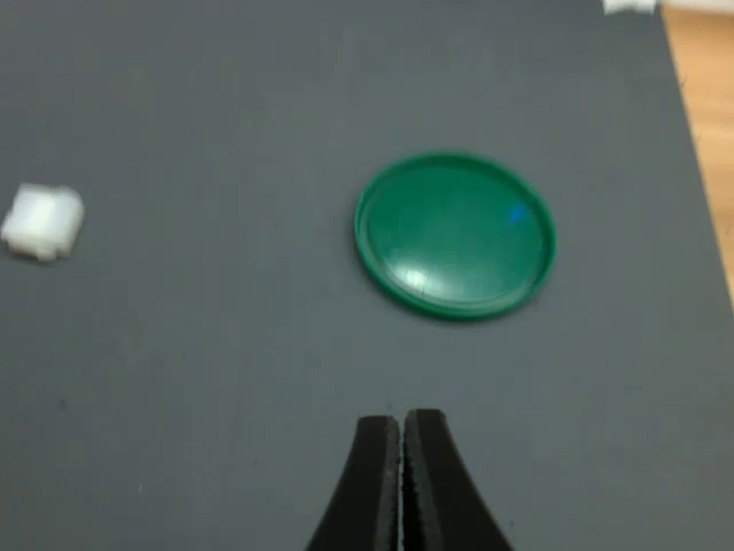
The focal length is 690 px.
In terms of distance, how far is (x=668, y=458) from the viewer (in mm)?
263

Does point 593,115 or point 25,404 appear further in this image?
point 593,115

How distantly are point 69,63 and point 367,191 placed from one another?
0.170 meters

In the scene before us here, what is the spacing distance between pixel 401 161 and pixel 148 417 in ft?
0.533

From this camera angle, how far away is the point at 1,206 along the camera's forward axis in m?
0.307

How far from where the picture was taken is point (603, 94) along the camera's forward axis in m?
0.366

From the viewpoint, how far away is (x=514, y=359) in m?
0.281

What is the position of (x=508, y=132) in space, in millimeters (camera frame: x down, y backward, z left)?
(-72, -348, -70)

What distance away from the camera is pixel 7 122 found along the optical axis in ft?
1.095

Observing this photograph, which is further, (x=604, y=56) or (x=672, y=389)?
(x=604, y=56)

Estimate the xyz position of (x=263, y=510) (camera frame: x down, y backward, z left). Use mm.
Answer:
(82, -248, 37)

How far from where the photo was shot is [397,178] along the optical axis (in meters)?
0.336

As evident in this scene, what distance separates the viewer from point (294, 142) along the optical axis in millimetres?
335

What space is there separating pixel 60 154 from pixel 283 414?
0.166 meters

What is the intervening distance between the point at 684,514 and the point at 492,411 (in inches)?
3.04

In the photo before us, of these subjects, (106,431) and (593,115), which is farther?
(593,115)

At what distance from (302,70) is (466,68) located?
0.284ft

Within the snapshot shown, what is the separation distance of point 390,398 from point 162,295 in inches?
4.02

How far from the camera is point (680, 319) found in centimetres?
29.6

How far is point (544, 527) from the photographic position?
252 mm

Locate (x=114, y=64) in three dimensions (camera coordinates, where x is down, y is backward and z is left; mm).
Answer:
(-108, -359, 130)
